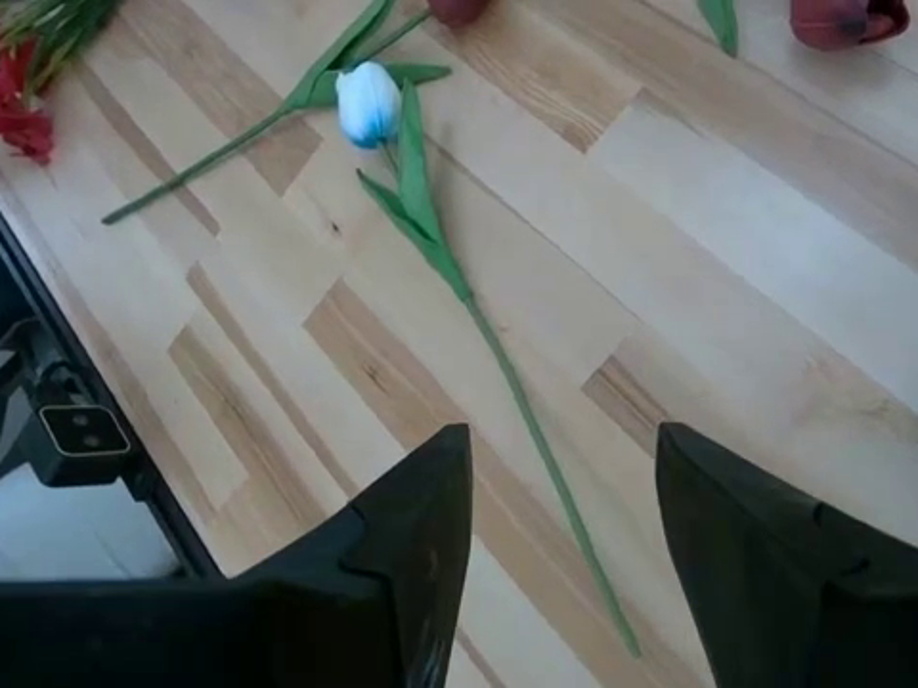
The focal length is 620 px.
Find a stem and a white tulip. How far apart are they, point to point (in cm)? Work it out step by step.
Stem: at (471, 302), depth ≈ 32.8 cm
White tulip: at (370, 94), depth ≈ 33.7 cm
Offset across the image ≈ 12.7 cm
Depth offset = 33.7 - 32.8 = 0.9 cm
Straight-line distance = √(offset across the image² + depth offset²) = √(12.7² + 0.9²) = 12.7 cm
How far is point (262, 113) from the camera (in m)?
0.408
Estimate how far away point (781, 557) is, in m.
0.066
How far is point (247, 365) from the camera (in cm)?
38.5
